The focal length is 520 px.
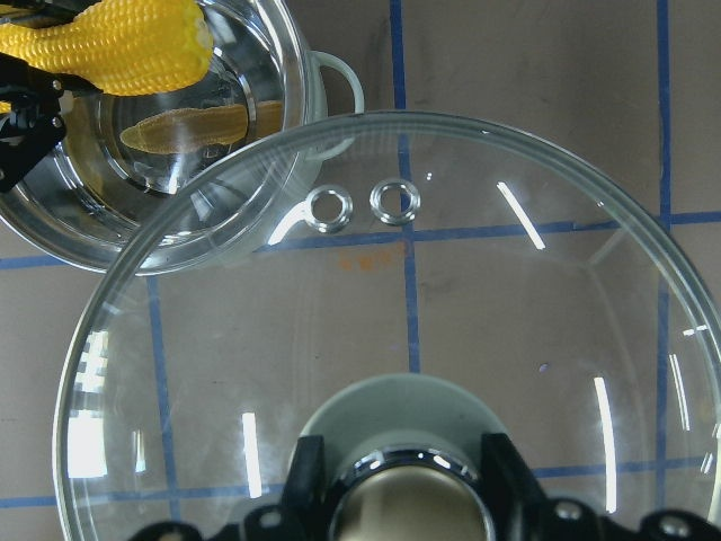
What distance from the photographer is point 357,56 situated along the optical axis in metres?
0.462

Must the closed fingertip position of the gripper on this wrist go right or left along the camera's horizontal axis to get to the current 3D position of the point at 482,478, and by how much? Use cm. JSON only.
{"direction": "right", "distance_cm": 2.2}

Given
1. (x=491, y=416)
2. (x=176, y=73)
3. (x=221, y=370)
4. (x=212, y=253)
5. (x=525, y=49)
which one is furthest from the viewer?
(x=525, y=49)

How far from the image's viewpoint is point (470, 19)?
458mm

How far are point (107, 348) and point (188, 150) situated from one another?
0.864 ft

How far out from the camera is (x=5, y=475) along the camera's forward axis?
51.0 cm

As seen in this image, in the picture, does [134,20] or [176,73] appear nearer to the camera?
[134,20]

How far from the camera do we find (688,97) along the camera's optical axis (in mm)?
463

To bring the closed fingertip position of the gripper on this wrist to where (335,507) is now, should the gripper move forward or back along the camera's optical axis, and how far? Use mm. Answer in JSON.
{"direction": "back", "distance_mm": 28}

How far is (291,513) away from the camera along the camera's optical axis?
0.366 feet

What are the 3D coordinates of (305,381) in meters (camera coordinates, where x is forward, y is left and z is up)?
(0.436, 0.052, -0.096)

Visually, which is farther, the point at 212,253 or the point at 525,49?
the point at 525,49

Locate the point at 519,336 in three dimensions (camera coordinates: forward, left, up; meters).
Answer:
(0.472, -0.138, -0.063)

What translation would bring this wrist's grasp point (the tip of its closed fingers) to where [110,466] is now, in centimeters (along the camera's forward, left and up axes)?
(5.2, 11.5, -2.1)

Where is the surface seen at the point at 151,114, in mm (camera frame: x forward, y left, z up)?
(435, 181, 128)

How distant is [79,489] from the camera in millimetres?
200

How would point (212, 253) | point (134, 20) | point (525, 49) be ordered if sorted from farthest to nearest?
point (525, 49)
point (212, 253)
point (134, 20)

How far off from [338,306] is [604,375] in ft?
0.800

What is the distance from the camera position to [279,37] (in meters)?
0.337

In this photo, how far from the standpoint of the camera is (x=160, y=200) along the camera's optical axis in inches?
17.51

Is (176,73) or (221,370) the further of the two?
(221,370)

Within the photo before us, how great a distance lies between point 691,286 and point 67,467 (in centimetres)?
24.5

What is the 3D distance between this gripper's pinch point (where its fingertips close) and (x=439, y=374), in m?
0.330

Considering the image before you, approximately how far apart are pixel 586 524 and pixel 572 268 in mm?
380

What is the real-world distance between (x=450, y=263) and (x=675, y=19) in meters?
0.292

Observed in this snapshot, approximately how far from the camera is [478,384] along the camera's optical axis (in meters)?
0.482
